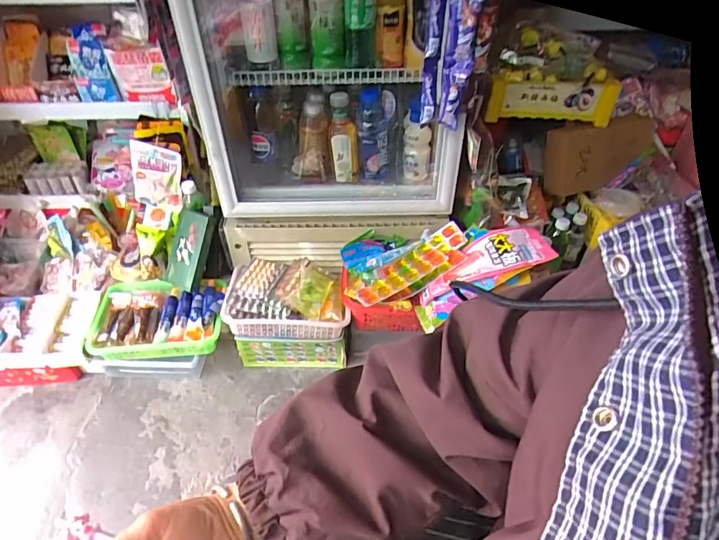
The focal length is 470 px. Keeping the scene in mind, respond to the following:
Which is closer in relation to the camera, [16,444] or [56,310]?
[16,444]

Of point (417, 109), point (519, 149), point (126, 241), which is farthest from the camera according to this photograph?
point (519, 149)

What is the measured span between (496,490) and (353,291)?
0.651m

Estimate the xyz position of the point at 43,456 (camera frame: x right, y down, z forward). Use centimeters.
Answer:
(-62.7, 36.9, 92.7)

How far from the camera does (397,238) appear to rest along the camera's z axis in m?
1.038

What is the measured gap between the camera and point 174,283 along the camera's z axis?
42.06 inches

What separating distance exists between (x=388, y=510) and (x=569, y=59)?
1.074m

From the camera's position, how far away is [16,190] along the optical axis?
3.817 feet

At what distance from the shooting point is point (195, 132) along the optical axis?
3.603ft

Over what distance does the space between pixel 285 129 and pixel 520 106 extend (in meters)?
0.527

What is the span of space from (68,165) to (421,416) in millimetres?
1197

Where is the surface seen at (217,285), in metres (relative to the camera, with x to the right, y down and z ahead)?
(-0.323, 0.035, 1.065)

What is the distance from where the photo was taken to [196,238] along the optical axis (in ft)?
3.353

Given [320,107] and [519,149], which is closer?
[320,107]

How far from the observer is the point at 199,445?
957mm

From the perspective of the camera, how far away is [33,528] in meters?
0.834

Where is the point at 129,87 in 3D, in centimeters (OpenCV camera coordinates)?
(-52.5, -41.5, 106.5)

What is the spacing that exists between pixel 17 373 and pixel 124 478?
34.6 cm

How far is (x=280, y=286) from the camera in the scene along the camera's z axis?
1028mm

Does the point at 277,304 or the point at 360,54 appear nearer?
the point at 360,54

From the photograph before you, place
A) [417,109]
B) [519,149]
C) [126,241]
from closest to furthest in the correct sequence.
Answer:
[417,109]
[126,241]
[519,149]

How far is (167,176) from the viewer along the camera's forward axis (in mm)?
1056

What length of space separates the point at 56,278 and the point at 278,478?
3.280ft
